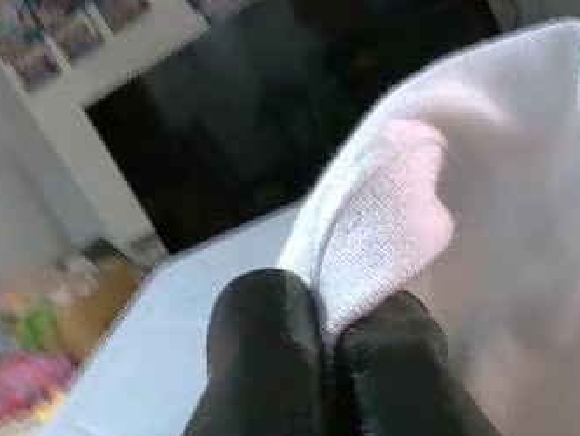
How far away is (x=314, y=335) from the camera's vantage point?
0.076 m

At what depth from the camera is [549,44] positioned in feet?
0.383

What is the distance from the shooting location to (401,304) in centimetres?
8.0

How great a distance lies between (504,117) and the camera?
0.111 meters

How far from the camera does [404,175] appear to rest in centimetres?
9.0

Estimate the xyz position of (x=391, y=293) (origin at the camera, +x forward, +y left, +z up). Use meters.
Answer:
(0.081, -0.012, -0.009)

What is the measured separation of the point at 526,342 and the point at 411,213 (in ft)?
0.110

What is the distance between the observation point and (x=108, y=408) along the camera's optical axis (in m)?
0.457

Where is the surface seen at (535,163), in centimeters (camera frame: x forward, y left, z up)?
(11.1, -3.8, 0.8)

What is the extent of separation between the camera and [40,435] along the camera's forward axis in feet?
1.543

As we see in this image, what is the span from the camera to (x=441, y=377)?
68 mm

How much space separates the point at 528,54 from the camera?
116 mm

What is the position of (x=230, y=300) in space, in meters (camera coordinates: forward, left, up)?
(0.080, 0.007, -0.009)
